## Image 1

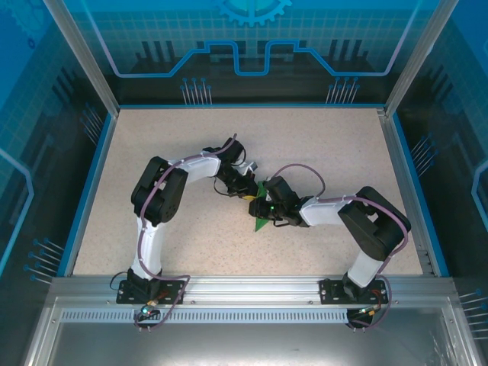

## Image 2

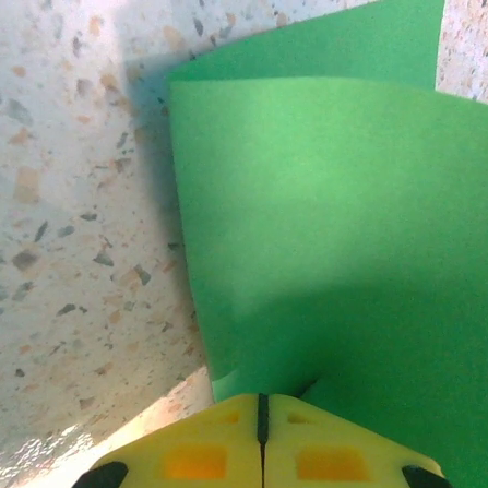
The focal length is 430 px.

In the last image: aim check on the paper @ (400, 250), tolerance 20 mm No.
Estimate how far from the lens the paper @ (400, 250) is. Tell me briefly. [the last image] I'd estimate 90 mm.
